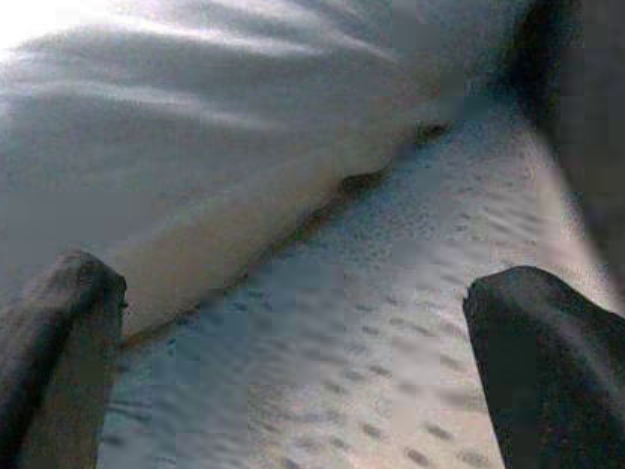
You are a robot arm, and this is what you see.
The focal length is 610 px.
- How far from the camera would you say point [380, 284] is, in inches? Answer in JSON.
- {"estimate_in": 13.2}
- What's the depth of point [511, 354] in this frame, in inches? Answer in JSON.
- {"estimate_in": 3.5}
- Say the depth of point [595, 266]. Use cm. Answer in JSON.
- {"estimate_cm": 35.4}
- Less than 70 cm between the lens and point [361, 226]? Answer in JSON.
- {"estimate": true}
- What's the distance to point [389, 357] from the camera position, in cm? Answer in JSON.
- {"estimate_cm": 29.6}
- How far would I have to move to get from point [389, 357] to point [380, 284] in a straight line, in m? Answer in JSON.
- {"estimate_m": 0.051}
